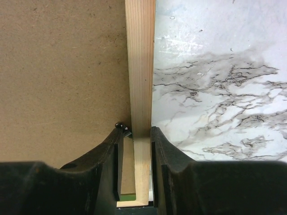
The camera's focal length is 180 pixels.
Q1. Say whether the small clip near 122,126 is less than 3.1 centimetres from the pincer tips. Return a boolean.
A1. true

